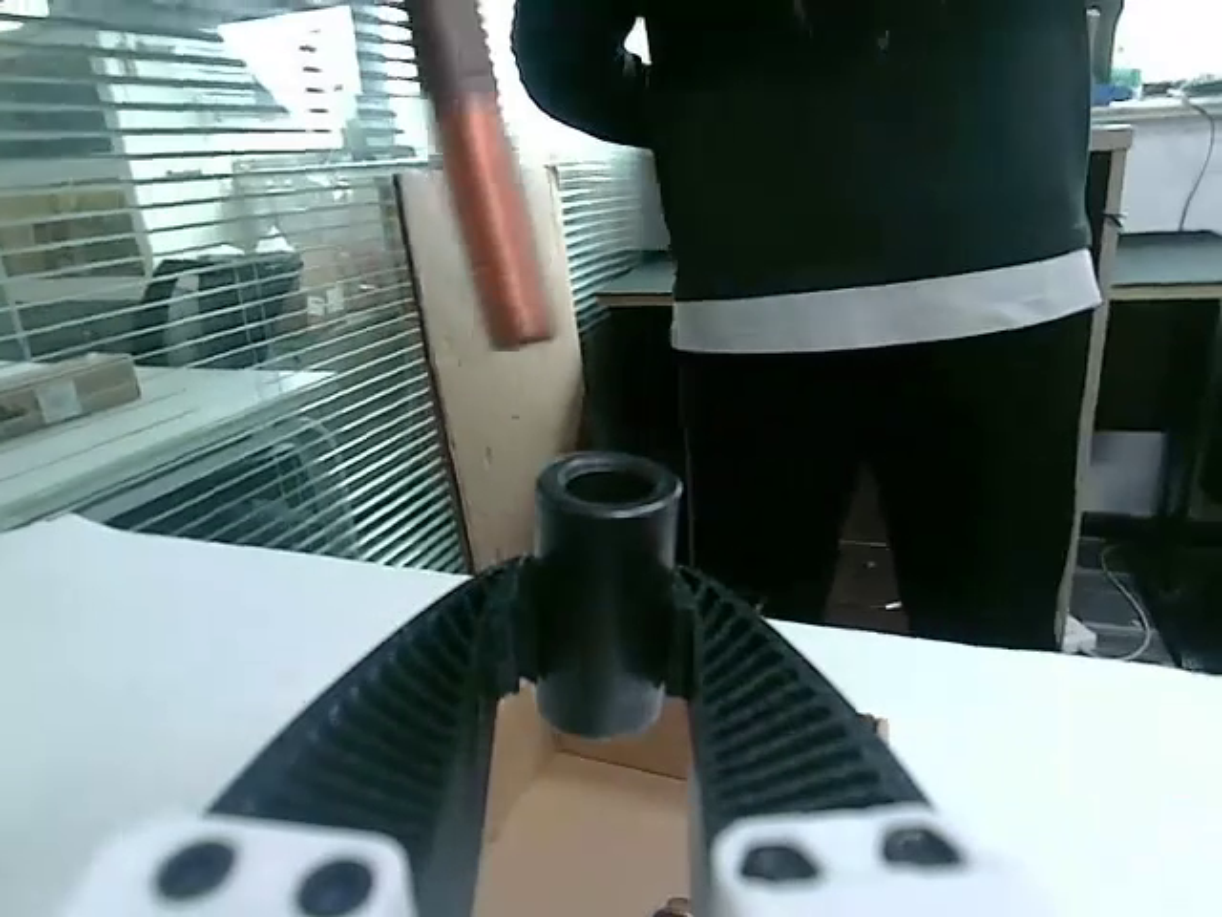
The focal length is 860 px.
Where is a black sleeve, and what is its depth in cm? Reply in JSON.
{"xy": [608, 574], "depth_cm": 12.4}
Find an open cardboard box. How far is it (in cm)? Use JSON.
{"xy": [573, 851], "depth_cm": 36.3}
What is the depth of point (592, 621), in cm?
12.7
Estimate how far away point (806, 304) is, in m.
0.772
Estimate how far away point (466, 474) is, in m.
1.681
